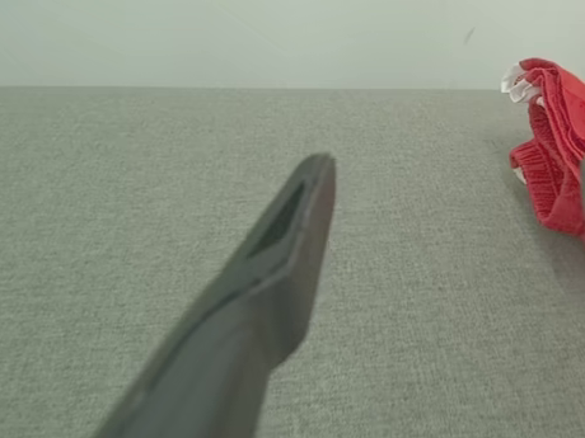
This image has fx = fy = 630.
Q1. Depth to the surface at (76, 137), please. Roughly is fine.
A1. I'd say 38 centimeters.

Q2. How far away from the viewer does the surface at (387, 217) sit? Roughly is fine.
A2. Close to 30 centimeters.

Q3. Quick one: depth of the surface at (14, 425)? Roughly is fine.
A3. Around 23 centimeters.

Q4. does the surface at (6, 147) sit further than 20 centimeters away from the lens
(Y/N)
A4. Y

